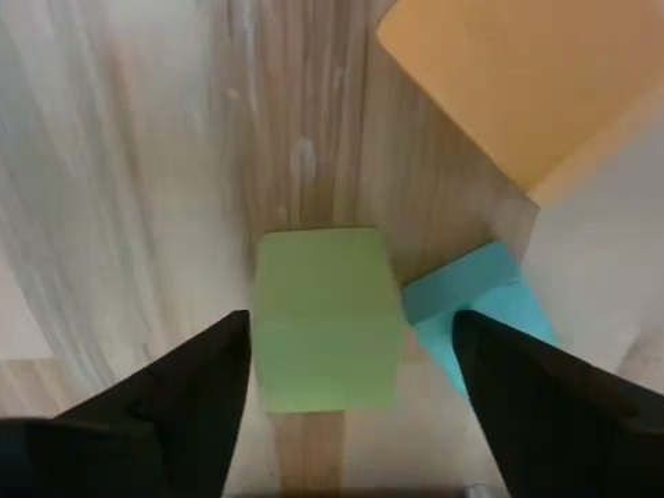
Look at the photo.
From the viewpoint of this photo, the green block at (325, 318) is 79 mm away.
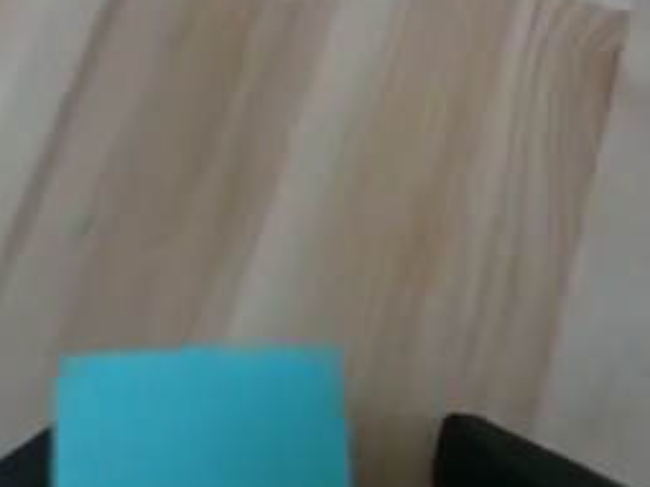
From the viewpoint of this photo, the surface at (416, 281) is 119 mm away.
